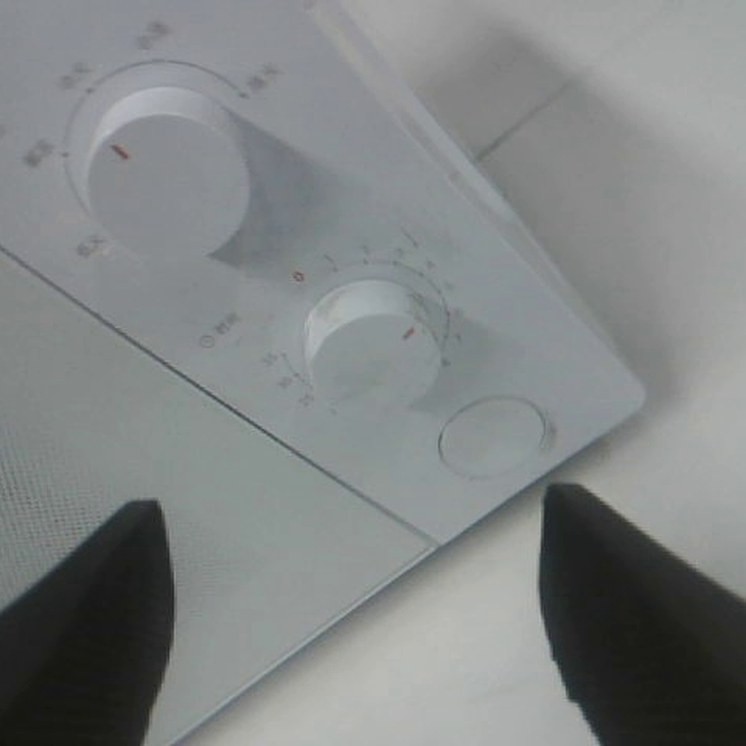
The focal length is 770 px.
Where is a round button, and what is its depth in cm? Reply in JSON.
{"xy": [491, 437], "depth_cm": 25.0}
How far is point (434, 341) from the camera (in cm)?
21.6
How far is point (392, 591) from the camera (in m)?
0.293
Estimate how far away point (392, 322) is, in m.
0.206
